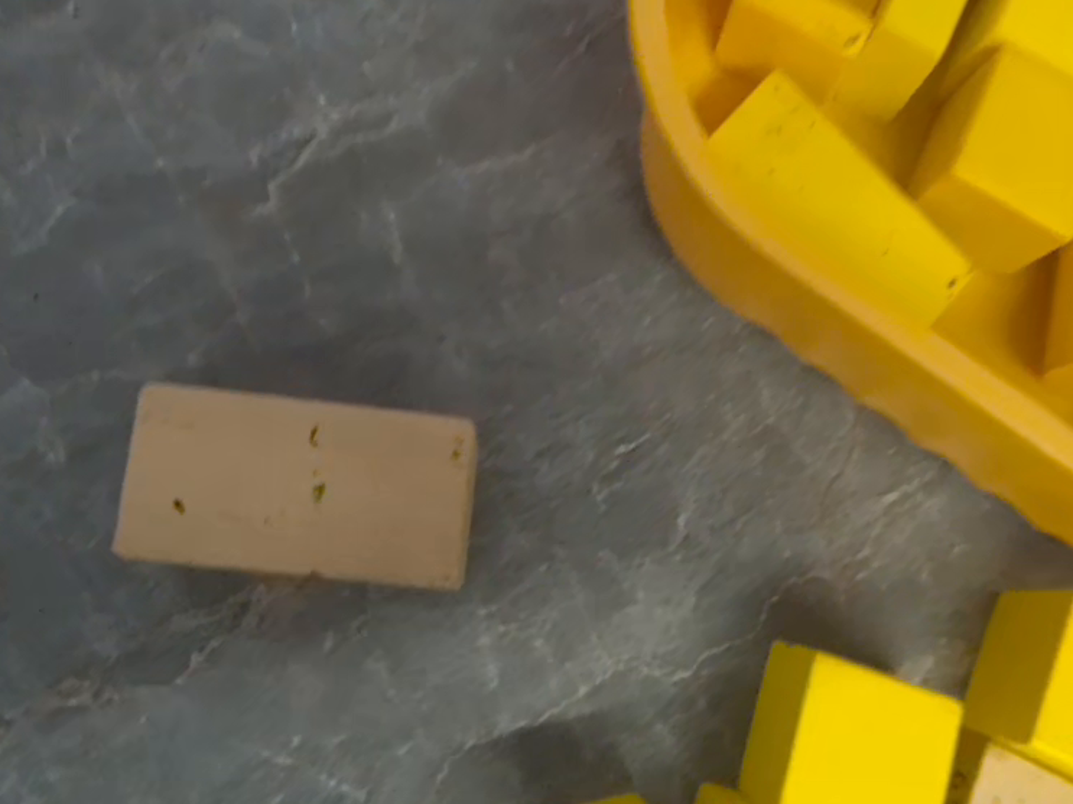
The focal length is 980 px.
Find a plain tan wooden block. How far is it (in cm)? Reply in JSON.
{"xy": [269, 487], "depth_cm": 17.3}
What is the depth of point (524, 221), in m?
0.22
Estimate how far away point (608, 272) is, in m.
0.22
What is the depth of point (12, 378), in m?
0.20
